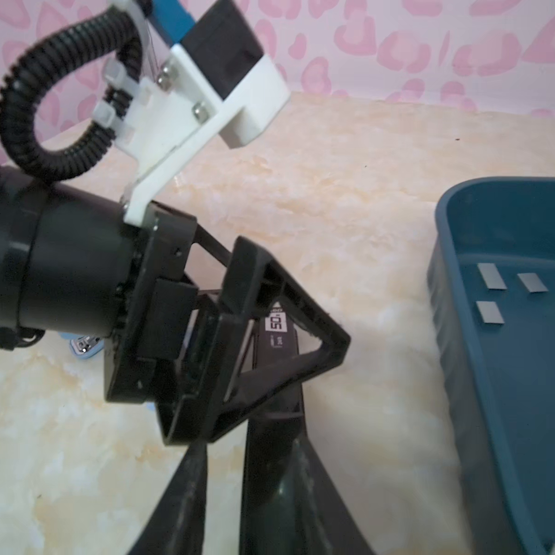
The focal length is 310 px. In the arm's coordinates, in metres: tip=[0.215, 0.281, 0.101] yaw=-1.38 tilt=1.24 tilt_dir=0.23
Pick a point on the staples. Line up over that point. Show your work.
Staples: at (491, 278)
Where the gripper would land: (262, 501)
Gap right in the picture ~ 0.179 m
Gap up in the picture ~ 0.134 m
Picture right, in the arm's axes = (cos(yaw), sin(yaw)) = (cos(-1.38), sin(-1.38)) = (0.190, -0.982)
Picture up, in the arm's axes = (-sin(yaw), cos(yaw)) = (0.982, 0.190)
Move = gap right * picture right + gap up * picture up = 0.179 * (0.190, -0.982) + 0.134 * (0.982, 0.190) = (0.166, -0.150) m
Goal = tip + move = (0.215, 0.281) + (0.166, -0.150) = (0.381, 0.131) m
Distance to move = sqrt(0.166**2 + (-0.150)**2) = 0.224 m
Lined up before the move (within 0.02 m)? 0.224 >= 0.02, so no
